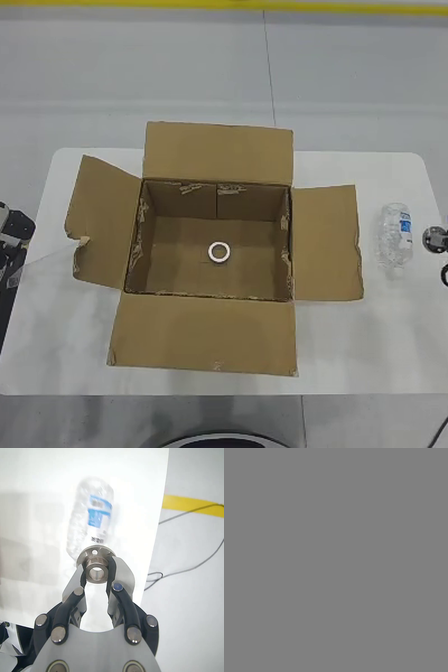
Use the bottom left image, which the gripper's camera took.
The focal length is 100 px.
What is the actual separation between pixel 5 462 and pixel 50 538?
0.730 ft

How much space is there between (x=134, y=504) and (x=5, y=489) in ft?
1.04

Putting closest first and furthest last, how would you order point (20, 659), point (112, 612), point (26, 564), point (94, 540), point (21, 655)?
point (112, 612) → point (94, 540) → point (26, 564) → point (20, 659) → point (21, 655)

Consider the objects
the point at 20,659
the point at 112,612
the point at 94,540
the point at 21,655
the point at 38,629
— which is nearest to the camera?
the point at 38,629

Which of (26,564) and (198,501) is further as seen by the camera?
(198,501)

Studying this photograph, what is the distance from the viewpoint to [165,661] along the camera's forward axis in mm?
1100

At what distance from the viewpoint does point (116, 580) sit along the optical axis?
9.1 centimetres

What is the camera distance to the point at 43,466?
0.653 ft

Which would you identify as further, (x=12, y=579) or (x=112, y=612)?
(x=12, y=579)

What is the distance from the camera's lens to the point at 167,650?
1.06 metres

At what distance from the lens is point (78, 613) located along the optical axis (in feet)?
0.26

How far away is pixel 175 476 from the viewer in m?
0.76

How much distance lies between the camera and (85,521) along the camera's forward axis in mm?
177

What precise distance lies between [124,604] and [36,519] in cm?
27.8

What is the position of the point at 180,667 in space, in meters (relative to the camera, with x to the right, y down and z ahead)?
(0.793, 1.233, 1.130)

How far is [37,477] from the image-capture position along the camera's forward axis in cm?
20.4

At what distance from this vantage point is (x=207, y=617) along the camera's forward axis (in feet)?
3.23

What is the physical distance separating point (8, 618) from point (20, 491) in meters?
0.41

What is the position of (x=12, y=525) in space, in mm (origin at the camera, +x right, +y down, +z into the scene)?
(-256, -89, 230)

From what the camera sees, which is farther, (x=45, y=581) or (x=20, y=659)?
(x=20, y=659)

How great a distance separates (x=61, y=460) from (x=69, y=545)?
191mm

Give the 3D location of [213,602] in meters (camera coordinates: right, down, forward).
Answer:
(0.923, 0.386, 0.953)

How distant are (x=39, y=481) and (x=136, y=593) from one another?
353 millimetres
